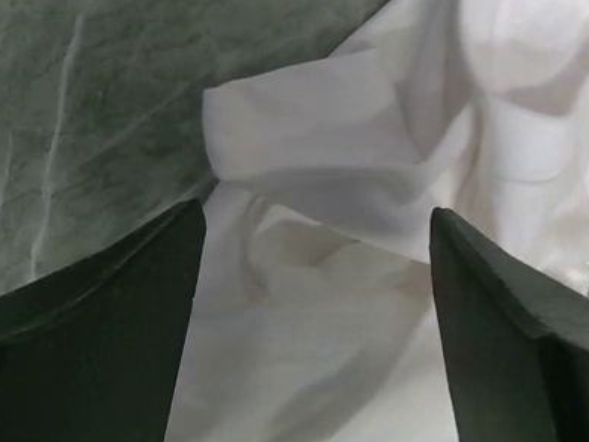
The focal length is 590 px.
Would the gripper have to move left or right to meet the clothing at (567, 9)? Right!
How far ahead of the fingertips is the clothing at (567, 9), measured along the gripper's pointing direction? About 3.3 inches along the axis.
